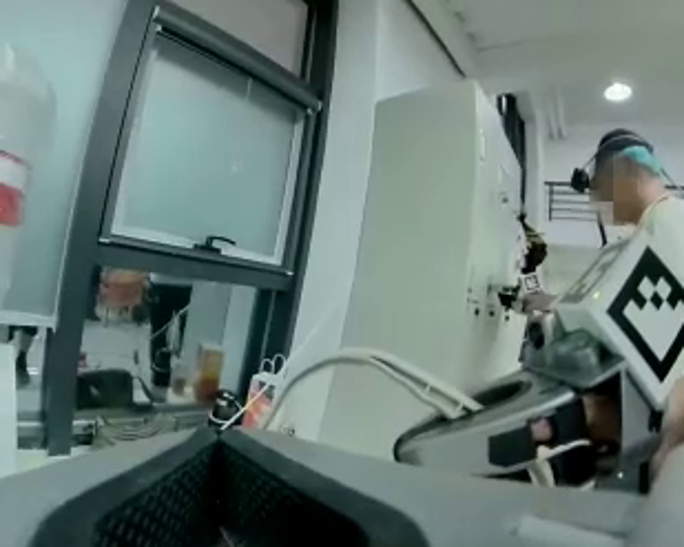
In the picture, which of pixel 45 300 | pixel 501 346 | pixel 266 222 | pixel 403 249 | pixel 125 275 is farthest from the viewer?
pixel 501 346

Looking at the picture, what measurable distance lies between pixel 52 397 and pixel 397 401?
1145 mm

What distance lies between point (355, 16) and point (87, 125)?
1427 millimetres

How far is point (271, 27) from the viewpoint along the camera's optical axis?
1365 mm

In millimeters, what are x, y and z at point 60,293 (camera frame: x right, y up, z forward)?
(-765, -62, 704)

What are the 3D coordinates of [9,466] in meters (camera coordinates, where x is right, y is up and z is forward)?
(-0.409, -0.272, 0.257)

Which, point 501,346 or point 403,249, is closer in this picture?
point 403,249

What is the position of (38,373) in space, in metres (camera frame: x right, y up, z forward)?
(-0.931, -0.341, 0.743)

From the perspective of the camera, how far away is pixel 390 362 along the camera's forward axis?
21.9cm

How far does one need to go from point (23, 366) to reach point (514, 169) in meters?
2.229

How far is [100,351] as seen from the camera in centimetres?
99.1

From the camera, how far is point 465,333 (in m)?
1.173

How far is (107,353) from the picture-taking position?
1017mm

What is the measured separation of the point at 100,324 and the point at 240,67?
1.131 meters

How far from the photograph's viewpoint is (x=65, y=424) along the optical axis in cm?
72.6

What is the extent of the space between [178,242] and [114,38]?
0.745 metres

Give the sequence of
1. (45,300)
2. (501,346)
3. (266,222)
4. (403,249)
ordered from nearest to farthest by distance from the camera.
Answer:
(45,300), (403,249), (266,222), (501,346)

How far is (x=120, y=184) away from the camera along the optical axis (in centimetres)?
85.9

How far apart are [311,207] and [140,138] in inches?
31.49

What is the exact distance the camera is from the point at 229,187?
1233 millimetres

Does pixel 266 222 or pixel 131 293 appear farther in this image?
pixel 266 222

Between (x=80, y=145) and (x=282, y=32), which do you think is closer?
(x=80, y=145)

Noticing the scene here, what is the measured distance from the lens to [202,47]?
0.998m
